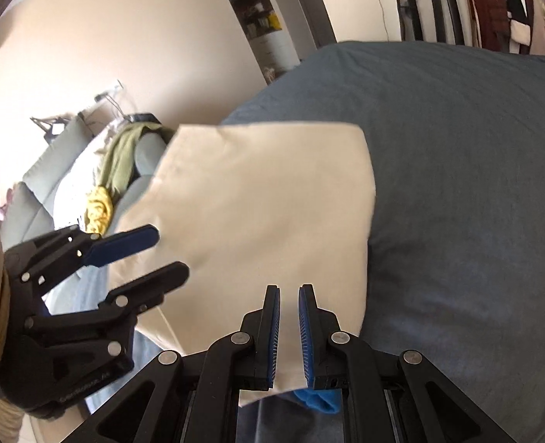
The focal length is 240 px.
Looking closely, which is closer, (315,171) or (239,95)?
(315,171)

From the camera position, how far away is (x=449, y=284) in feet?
0.669

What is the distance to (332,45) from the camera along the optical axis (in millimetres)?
1075

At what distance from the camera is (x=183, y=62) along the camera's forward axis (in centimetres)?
166.1

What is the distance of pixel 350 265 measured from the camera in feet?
0.454

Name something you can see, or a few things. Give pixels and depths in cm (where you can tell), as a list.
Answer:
- bed (478, 177): 26.4 cm
- grey chair (52, 177)

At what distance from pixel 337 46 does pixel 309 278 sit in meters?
1.390

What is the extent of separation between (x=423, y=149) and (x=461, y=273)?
0.767 feet

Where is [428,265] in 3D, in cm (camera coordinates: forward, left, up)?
(22.9, -17.7, -4.9)

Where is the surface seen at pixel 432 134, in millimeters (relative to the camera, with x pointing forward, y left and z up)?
(357, -297, 167)

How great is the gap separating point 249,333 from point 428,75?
826 mm

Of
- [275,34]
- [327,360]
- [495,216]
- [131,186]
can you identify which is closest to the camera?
[327,360]

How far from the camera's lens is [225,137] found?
0.237 m

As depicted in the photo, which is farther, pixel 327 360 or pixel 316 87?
pixel 316 87

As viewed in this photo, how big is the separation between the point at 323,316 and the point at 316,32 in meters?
3.696

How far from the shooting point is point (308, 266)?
0.476ft

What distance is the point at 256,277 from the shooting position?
0.152 meters

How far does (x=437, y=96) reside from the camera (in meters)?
0.437
